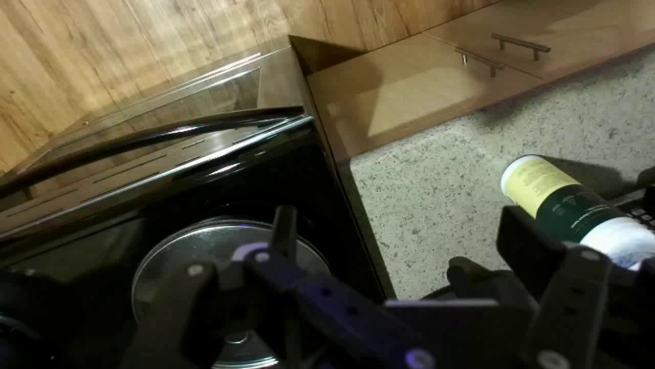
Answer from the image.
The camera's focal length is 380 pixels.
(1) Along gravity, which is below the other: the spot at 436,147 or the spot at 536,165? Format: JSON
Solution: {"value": "spot at 436,147"}
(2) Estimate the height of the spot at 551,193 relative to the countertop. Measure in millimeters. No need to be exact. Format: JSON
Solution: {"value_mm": 105}
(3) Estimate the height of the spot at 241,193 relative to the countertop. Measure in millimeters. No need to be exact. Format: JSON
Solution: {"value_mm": 42}
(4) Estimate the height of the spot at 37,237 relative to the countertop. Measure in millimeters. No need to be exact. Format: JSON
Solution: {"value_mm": 26}
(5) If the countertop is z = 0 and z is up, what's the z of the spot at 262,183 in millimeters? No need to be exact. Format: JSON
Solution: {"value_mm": 43}
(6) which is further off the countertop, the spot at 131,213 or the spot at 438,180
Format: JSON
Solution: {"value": "spot at 131,213"}
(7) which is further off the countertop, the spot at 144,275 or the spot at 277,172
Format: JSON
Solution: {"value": "spot at 144,275"}
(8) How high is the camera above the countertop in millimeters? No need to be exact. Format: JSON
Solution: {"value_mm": 516}
